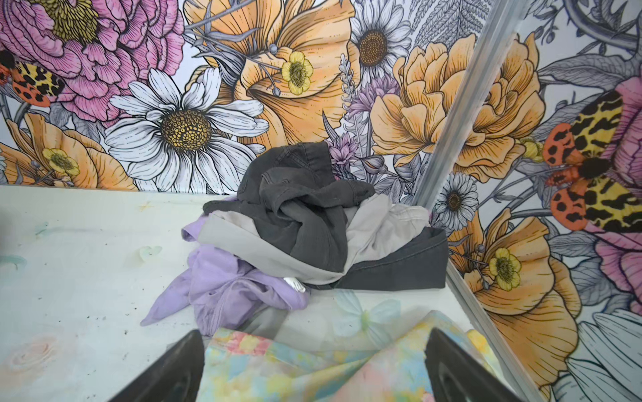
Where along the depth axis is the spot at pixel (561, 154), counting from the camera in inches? Estimated at 12.3 in.
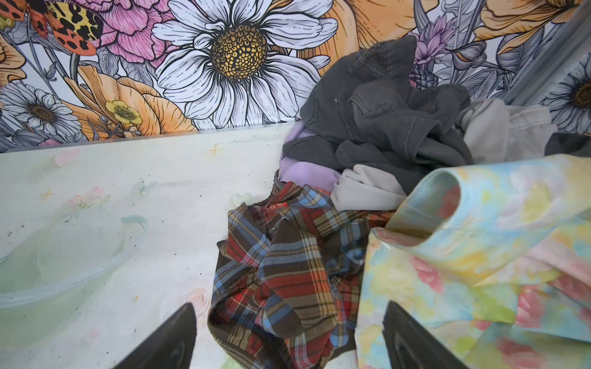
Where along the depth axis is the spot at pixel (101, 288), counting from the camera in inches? Estimated at 11.9 in.
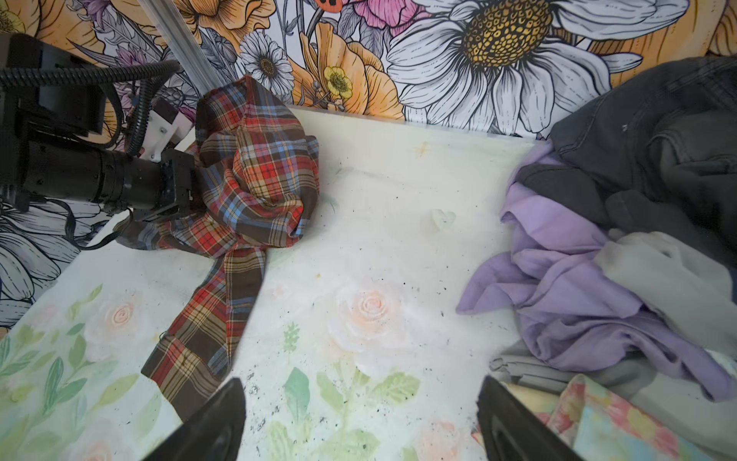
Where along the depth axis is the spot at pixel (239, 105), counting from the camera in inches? Estimated at 16.3 in.
